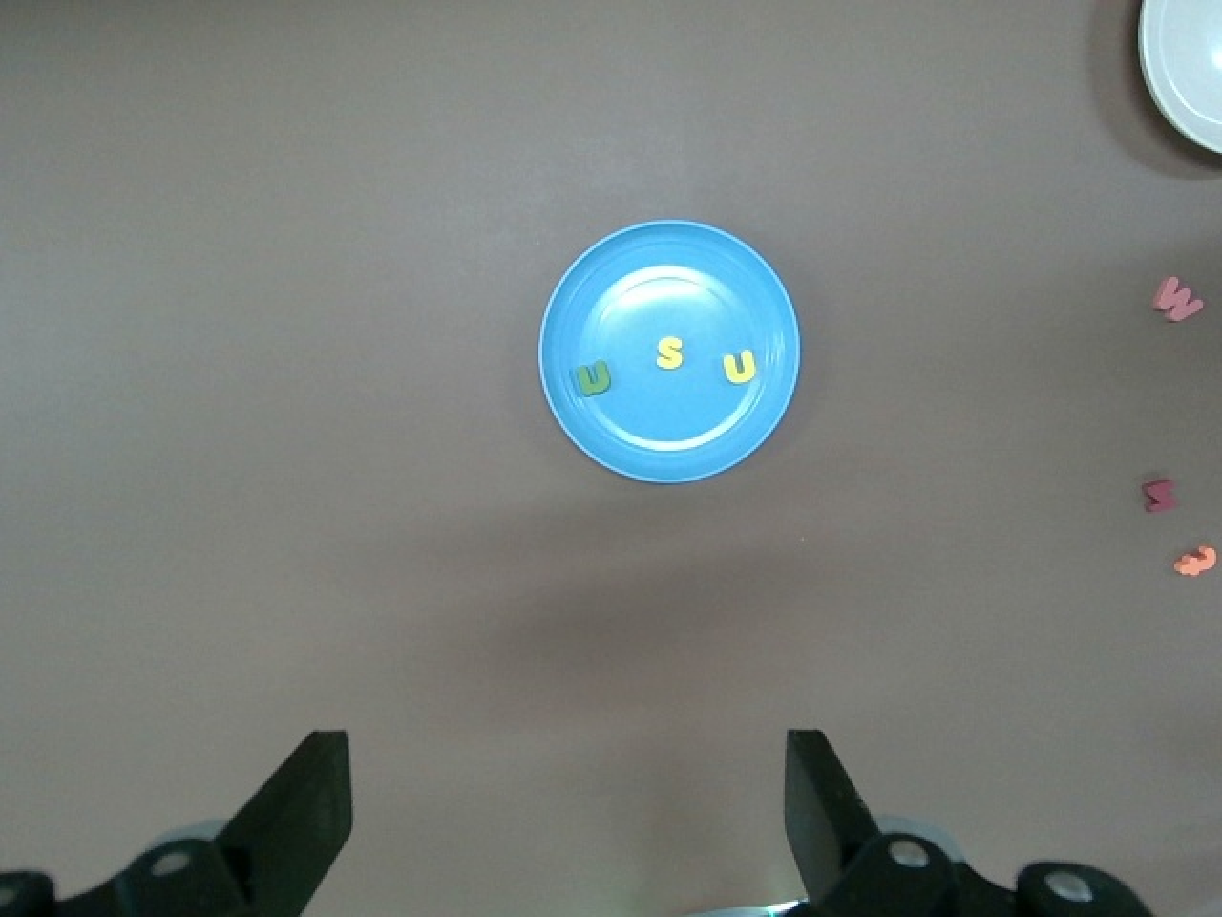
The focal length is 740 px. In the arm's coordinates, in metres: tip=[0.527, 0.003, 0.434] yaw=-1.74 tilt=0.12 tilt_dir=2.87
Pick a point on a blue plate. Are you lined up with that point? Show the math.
Blue plate: pixel (669, 339)
Where the gripper would land: (610, 432)
Gap right in the picture ≈ 0.048 m
Gap up in the picture ≈ 0.072 m
Picture right, in the arm's axes = (cos(yaw), sin(yaw)) = (cos(-1.74), sin(-1.74)) = (-0.168, -0.986)
Picture up, in the arm's axes = (-sin(yaw), cos(yaw)) = (0.986, -0.168)
Move = gap right * picture right + gap up * picture up = 0.048 * (-0.168, -0.986) + 0.072 * (0.986, -0.168) = (0.063, -0.059) m
Target = tip + move = (0.527, 0.003) + (0.063, -0.059) = (0.590, -0.056) m
Length of the move = sqrt(0.063^2 + (-0.059)^2) = 0.086 m
Lined up (within 0.02 m)? 0.086 >= 0.02, so no
